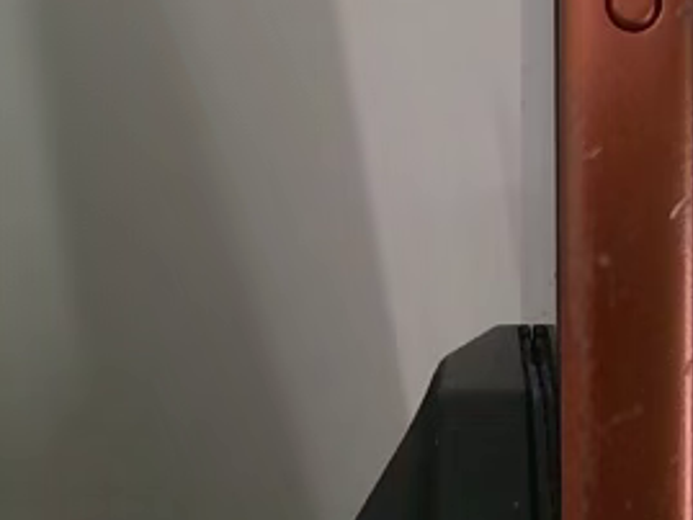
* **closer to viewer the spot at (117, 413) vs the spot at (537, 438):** spot at (537, 438)
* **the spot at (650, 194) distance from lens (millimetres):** 62
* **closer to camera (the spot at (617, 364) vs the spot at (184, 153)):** spot at (617, 364)
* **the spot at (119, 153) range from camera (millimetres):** 115
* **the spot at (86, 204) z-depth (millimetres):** 108
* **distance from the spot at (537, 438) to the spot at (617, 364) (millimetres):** 13
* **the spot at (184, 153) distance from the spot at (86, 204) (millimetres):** 20
